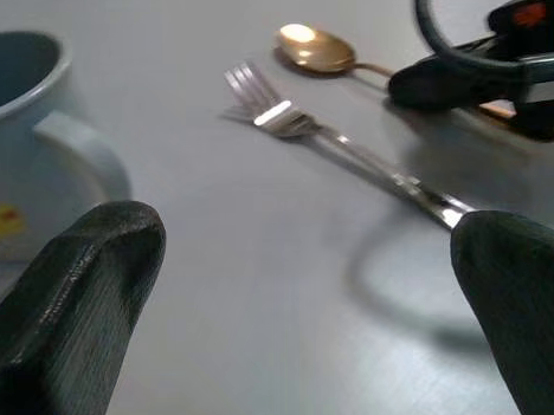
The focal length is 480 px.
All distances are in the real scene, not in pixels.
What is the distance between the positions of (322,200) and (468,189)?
68 millimetres

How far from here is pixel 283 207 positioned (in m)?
0.231

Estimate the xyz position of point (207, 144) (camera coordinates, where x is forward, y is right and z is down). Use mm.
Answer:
(268, -39, -35)

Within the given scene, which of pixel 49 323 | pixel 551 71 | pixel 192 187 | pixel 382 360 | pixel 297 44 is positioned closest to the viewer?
pixel 49 323

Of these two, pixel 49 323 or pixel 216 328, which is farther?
pixel 216 328

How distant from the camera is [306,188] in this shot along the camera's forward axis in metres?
0.238

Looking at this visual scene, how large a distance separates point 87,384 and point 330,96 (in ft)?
0.803

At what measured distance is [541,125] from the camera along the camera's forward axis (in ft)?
0.763

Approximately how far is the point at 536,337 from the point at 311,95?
23.3 cm

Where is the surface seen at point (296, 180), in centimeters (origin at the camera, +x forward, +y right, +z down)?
(24.3, 1.0, -1.4)

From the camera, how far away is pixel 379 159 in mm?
248

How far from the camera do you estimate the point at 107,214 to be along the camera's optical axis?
0.281 feet

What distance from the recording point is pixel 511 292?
3.26 inches

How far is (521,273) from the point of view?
80mm

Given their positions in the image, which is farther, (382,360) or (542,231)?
(382,360)

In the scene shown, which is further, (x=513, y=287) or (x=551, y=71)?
(x=551, y=71)

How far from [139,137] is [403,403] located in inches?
7.77

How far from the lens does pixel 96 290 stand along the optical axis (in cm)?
7.1

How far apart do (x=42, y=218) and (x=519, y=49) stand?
21.7 cm

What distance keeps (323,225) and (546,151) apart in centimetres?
11.9

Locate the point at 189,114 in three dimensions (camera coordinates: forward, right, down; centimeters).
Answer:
(28.9, -5.3, -5.6)

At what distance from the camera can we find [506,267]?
8.4cm

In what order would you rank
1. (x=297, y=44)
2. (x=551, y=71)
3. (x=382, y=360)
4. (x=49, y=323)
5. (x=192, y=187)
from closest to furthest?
(x=49, y=323) → (x=551, y=71) → (x=382, y=360) → (x=192, y=187) → (x=297, y=44)
